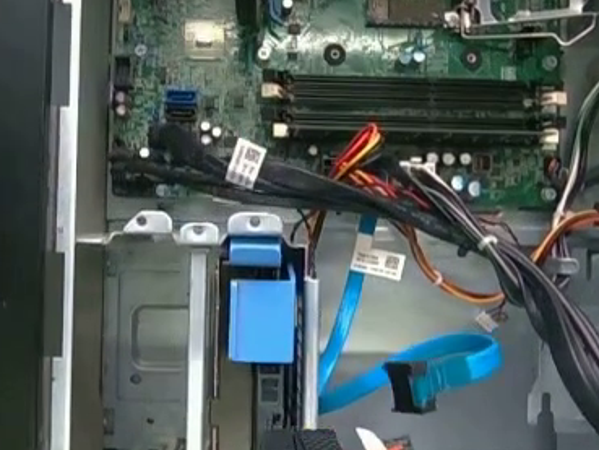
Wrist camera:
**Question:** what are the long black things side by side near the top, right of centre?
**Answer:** memory slots on the motherboard

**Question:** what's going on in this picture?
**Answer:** it's a look inside an open computer case, with a green circuit board at the top, bundles of cables across the middle and a metal bay with a blue plastic part below.

**Question:** Depth estimate for the point at 538,234, please. (Unit: cm) Roughly is fine. Leave out the unit.
**Answer:** 36

**Question:** Has the point seen at 153,335 got more than 10 centimetres of space between it and the camera? Answer yes or no.
**Answer:** Yes

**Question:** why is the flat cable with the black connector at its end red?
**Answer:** it's actually blue, not red.

